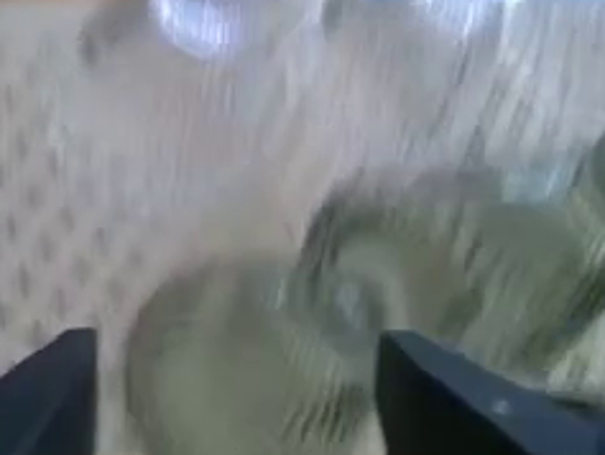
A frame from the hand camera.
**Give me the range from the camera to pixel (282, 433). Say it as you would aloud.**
Twenty-two centimetres.

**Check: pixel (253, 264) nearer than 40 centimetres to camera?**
Yes.

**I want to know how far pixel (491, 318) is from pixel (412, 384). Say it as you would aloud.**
Fifteen centimetres.

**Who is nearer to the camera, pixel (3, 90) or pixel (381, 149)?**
Pixel (3, 90).

